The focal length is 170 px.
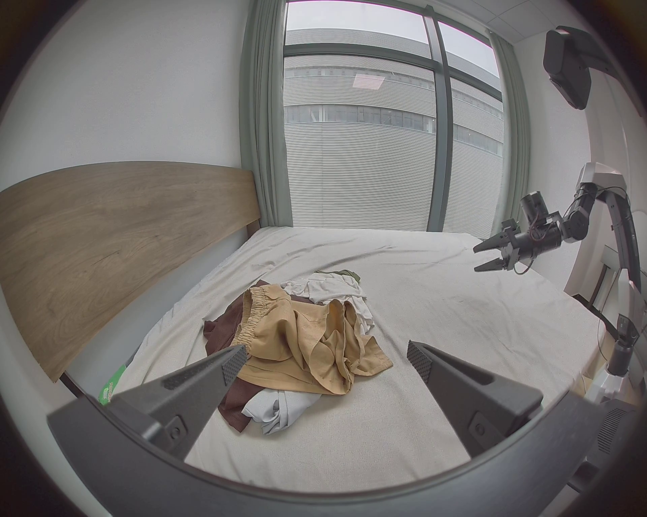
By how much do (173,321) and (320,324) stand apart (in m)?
0.45

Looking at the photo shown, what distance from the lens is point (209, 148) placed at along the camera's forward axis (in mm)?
768

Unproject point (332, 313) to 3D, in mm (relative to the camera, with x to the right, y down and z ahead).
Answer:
(19, 116, 364)

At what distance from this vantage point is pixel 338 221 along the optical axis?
1521mm

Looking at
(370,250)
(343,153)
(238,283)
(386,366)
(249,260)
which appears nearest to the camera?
(386,366)

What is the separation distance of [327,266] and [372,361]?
474 mm

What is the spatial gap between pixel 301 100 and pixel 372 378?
1.80 metres

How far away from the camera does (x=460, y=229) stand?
1444 millimetres

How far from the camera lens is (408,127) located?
1215mm

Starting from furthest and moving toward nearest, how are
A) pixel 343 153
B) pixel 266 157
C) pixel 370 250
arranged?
1. pixel 343 153
2. pixel 266 157
3. pixel 370 250

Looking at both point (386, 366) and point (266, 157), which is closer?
point (386, 366)

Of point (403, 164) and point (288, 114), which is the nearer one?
point (288, 114)

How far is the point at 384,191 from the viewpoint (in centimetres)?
143.3

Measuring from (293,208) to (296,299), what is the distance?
44.69 inches

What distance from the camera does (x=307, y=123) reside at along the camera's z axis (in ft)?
4.00

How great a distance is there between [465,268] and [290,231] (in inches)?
45.62

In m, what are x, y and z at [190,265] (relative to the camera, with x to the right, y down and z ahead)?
(-0.558, 0.029, 0.626)

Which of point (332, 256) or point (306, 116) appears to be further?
point (306, 116)

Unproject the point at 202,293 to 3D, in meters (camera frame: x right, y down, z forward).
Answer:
(-0.428, 0.123, 0.537)

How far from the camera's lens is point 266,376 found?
10.12 inches

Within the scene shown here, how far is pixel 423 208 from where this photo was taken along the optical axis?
1.49 metres

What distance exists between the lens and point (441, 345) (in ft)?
1.21

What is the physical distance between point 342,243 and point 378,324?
0.67 meters
